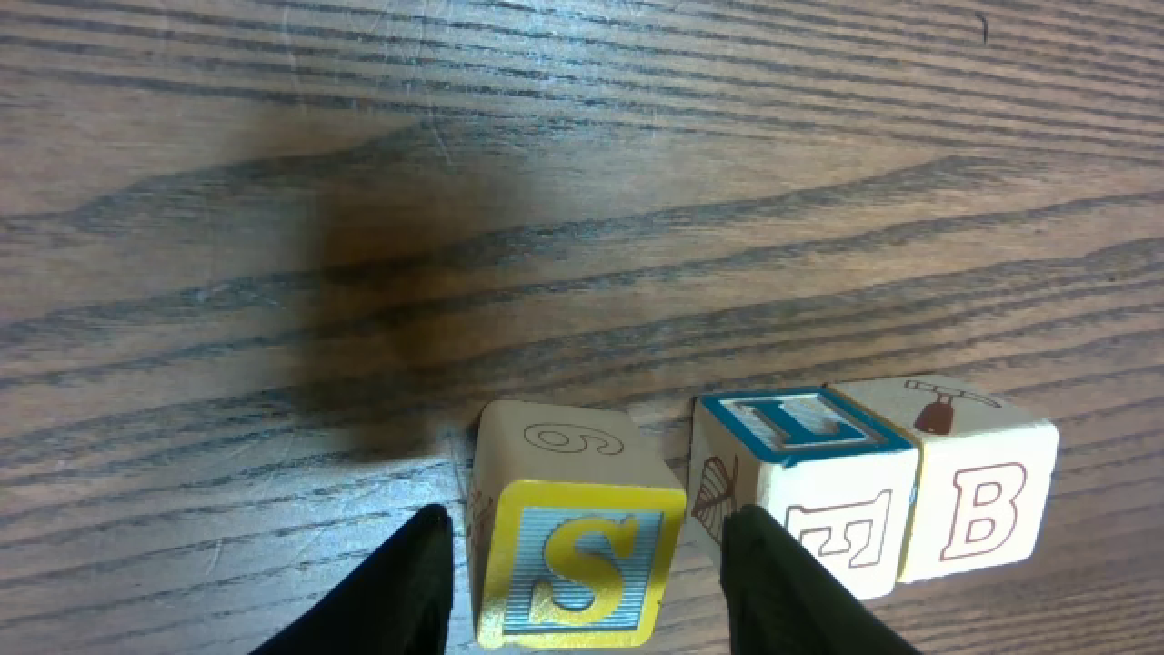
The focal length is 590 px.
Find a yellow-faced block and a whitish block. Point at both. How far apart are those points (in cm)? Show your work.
Yellow-faced block: pixel (579, 499), depth ≈ 8.6 cm
Whitish block: pixel (988, 443), depth ≈ 10.5 cm
Difference in the image plane ≈ 7.3 cm
Depth difference = 10.5 - 8.6 = 1.9 cm
Straight-line distance = √(difference in the image plane² + depth difference²) = √(7.3² + 1.9²) = 7.5 cm
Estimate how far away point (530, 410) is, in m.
0.110
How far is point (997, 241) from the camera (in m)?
0.129
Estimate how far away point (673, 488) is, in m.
0.090
